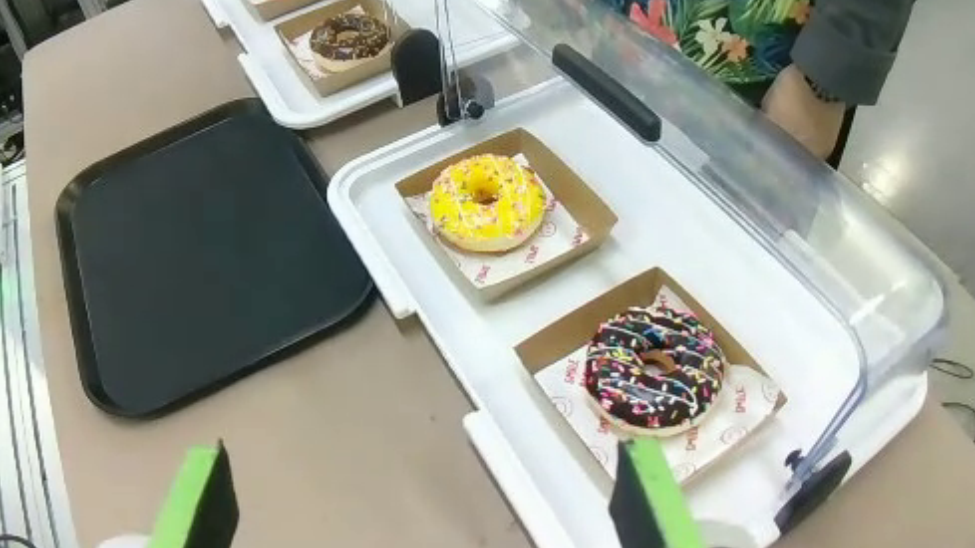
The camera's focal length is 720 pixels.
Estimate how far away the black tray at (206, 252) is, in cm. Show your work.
Physical size ≈ 25.9 cm
Edges: (70, 318), (323, 196)
Apparent size = √((323 − 70)² + (318 − 196)²) = 281 px
Distance = focal length × physical size / apparent size = 720 × 25.9 / 281 = 66.4 cm
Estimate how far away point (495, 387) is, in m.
0.486
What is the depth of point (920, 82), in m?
1.754
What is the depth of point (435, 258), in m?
0.577
